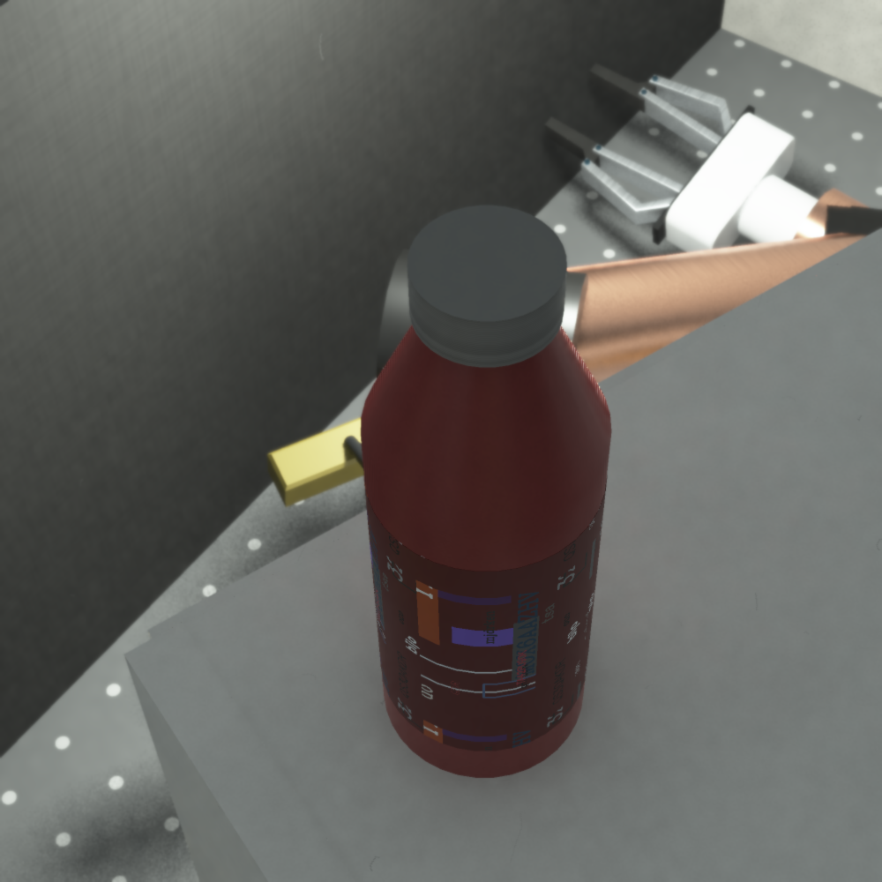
Relative to pixel 534,632, how far back does pixel 805,367 sit? -> 0.134 m behind.
What's the 3D distance the bottle at 485,498 to pixel 416,687? -> I'd say 0.084 m.
0.16 m — is the bottle at 485,498 closer than that to the camera? -> no
Please tell me whether pixel 599,368 or pixel 416,687 is farther from the camera. -> It's pixel 599,368.
Pixel 717,150 is how far from the camera? -> Pixel 717,150 sits about 1.253 m away.
Checking: how far is pixel 879,356 from my camera right now? -> 0.506 m or so.
